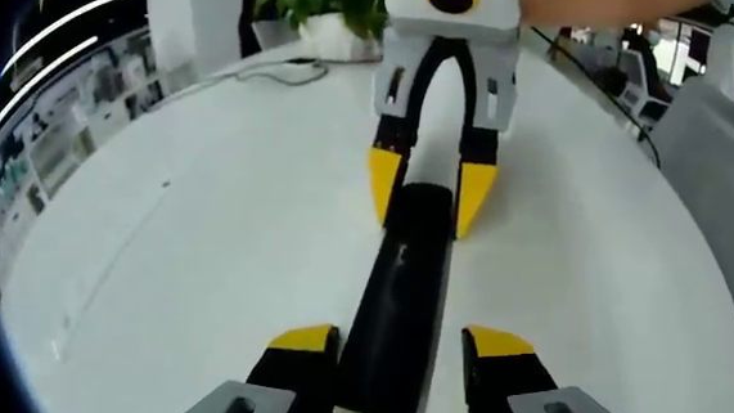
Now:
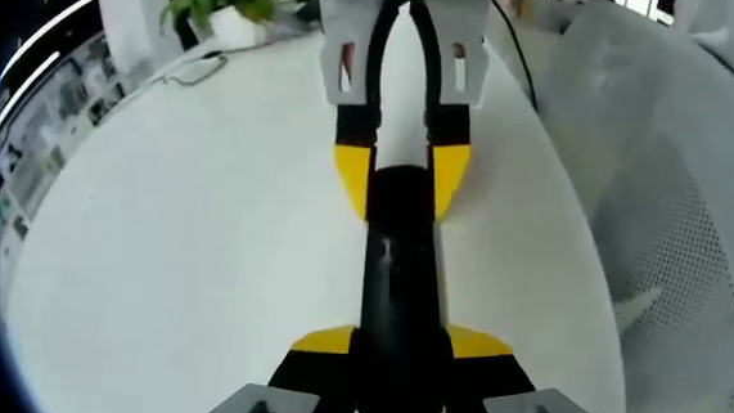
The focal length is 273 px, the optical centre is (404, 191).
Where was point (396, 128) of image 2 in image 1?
[587, 168]
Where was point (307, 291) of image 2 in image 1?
[611, 297]
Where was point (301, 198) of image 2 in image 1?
[562, 222]
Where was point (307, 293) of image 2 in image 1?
[612, 299]
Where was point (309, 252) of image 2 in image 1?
[596, 267]
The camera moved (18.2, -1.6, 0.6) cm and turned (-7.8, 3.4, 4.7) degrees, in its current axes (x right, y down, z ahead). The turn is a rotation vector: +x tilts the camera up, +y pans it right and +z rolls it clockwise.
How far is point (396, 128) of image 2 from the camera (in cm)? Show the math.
In image 1: (587, 168)
Lens distortion: too large to triangulate
Depth by eye ≈ 24.0 cm
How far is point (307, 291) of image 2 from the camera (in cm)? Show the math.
In image 1: (611, 297)
Lens distortion: too large to triangulate
Depth by eye ≈ 13.7 cm
